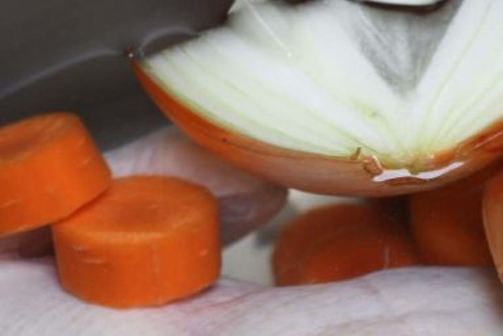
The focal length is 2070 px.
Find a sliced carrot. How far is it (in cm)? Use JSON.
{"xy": [140, 243], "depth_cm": 35.5}
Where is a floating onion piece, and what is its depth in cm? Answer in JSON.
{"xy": [388, 78], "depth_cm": 36.4}
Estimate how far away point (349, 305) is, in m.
0.34
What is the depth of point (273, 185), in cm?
37.5
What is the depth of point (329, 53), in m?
0.37
